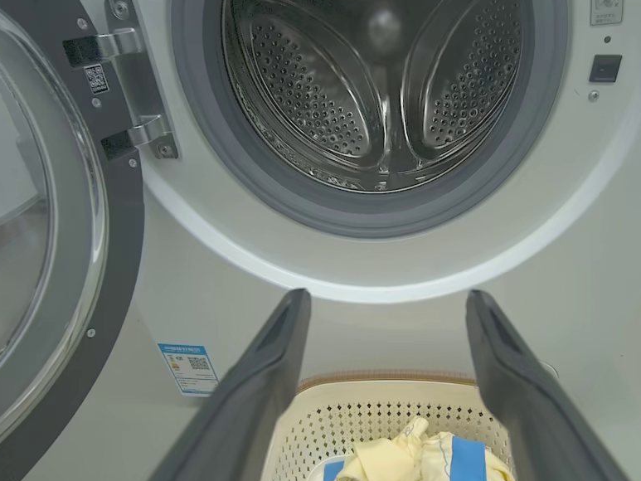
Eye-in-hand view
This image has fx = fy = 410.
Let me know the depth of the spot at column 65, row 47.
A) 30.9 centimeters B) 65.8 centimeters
A)
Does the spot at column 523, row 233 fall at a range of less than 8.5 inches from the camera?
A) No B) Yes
A)
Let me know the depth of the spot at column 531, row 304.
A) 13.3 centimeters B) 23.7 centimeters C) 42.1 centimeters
C)
